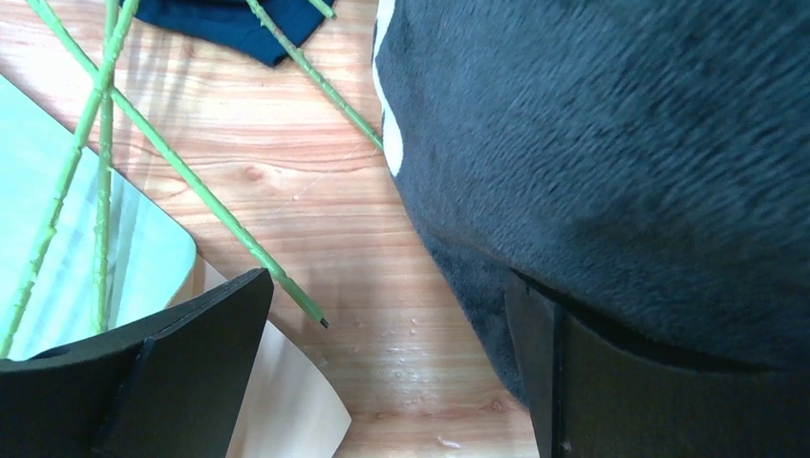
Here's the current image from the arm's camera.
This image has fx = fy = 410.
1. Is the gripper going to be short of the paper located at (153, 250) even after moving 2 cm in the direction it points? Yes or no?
Yes
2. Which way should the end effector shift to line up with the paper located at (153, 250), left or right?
left
